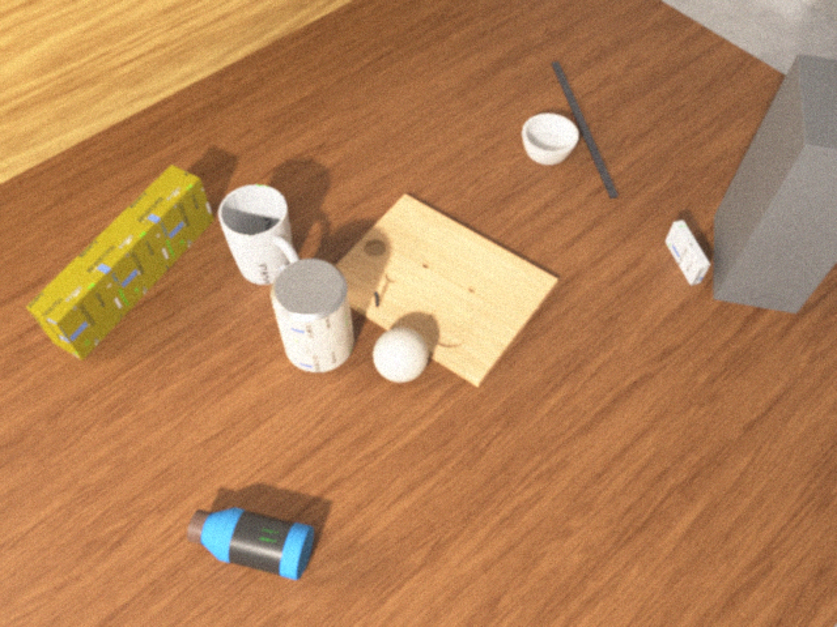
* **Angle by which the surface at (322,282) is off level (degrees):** 0
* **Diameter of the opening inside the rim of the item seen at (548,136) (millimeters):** 63
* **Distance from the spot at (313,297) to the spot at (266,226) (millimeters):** 189
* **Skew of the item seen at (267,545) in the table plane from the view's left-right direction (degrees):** 14
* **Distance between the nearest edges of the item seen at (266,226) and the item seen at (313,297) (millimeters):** 27
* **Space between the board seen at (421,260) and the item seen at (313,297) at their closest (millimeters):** 21
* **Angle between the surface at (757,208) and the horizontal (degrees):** 90
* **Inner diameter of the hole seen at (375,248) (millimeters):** 26
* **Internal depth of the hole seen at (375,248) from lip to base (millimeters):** 9
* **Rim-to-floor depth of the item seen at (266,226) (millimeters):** 90
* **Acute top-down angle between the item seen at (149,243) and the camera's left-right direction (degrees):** 60
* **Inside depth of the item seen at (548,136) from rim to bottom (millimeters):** 22
